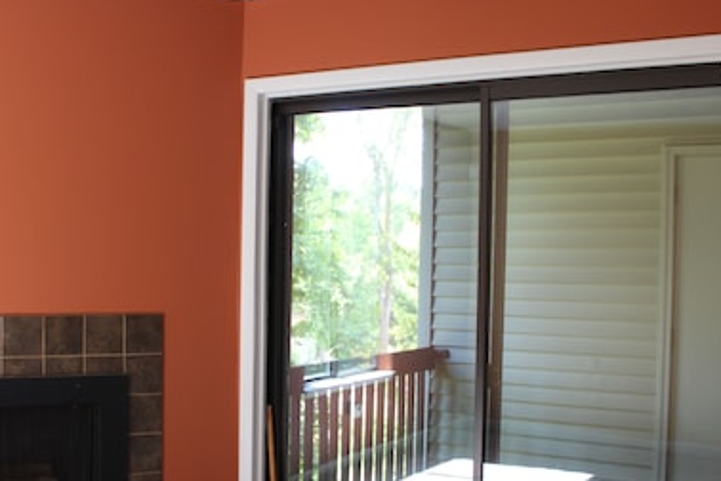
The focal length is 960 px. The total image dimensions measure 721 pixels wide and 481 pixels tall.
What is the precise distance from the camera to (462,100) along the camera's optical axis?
3.43 m

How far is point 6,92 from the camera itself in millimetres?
3373

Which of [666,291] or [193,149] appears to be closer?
[666,291]

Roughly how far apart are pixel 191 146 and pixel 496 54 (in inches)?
46.9

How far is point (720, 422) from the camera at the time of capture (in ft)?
9.94

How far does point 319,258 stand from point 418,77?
2.63 feet

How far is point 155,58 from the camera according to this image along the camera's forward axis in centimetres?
361

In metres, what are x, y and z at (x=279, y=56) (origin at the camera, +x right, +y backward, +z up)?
(-0.31, -3.68, 0.70)

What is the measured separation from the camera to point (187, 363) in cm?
365

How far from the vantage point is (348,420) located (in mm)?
3698

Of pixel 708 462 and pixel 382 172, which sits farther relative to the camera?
pixel 382 172

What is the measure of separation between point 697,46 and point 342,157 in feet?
4.32

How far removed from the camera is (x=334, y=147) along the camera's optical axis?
12.2 ft

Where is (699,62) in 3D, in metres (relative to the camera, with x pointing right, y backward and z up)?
(1.02, -3.03, 0.54)

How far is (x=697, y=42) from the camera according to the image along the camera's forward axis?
2986 mm

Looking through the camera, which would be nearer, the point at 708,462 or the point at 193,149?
the point at 708,462

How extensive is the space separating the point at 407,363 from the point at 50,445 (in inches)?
53.1

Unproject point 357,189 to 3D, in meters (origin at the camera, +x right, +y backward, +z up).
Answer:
(-0.01, -3.67, 0.19)

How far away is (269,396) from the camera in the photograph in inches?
148

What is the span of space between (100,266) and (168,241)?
0.28 metres

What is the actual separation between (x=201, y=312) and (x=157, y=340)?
206mm
